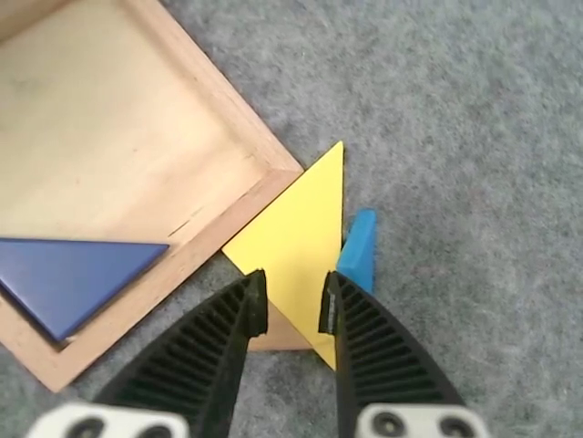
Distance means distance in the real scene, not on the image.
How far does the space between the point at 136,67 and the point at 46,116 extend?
38 mm

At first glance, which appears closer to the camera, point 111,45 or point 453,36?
point 111,45

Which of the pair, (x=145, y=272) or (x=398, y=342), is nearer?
(x=398, y=342)

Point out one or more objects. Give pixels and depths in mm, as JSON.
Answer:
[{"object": "dark blue triangle", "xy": [74, 275], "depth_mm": 144}, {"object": "yellow triangle", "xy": [296, 229], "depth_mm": 170}]

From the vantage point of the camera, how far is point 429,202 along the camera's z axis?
0.642 feet

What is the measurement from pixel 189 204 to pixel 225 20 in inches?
3.29

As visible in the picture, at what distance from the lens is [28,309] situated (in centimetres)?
13.9

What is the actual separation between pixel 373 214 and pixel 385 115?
1.99 inches

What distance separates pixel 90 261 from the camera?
146 mm

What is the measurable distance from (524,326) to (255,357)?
0.131 meters

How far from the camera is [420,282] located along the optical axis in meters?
0.189

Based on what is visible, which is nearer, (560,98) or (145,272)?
(145,272)

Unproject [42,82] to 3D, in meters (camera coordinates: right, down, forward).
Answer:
(-0.098, -0.052, 0.156)

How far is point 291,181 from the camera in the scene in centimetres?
17.1

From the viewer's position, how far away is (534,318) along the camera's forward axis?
0.202 metres

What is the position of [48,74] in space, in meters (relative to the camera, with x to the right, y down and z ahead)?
(-0.096, -0.055, 0.157)

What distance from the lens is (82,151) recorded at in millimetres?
157

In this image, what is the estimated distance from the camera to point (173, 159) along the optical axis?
16.5cm
